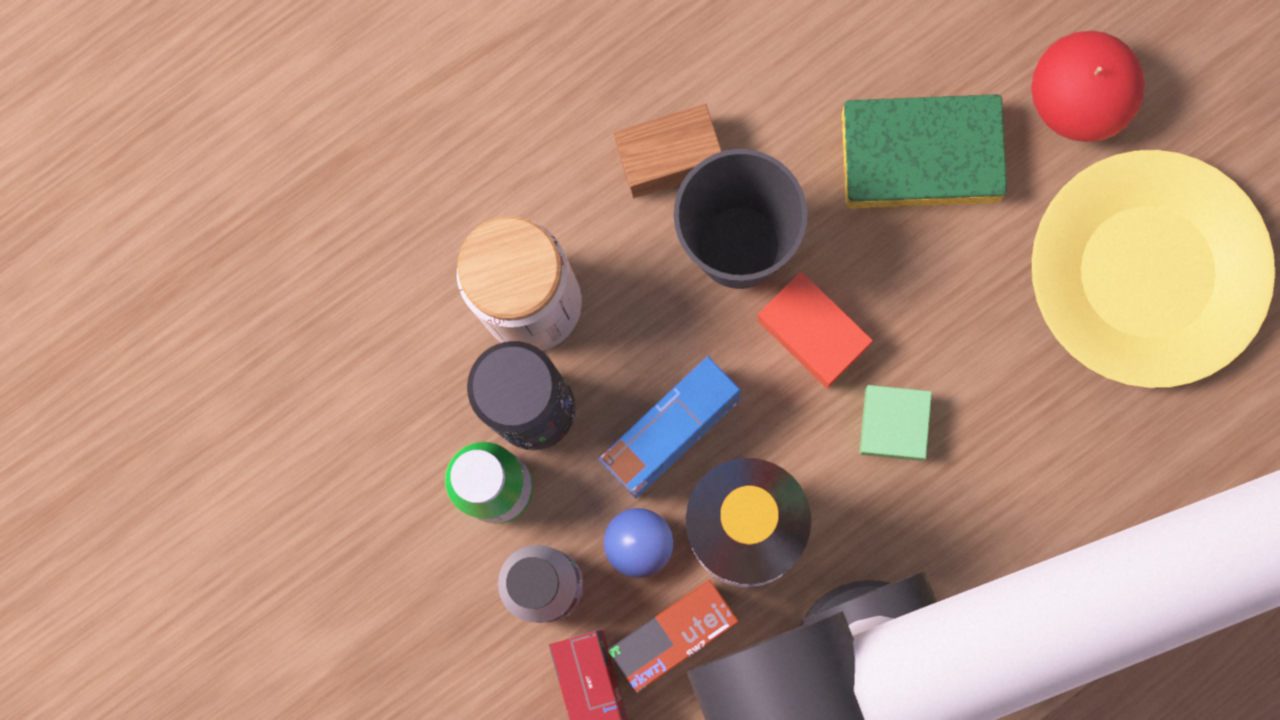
the surface at (506, 387) range from camera ... 1.19 m
point-to-point distance the ball seen at (638, 542)–the bottle seen at (748, 522) ... 0.19 m
farther target (the ball seen at (638, 542), the bottle seen at (748, 522)) ... the ball
lens-to-block seen at (814, 330) distance ... 1.29 m
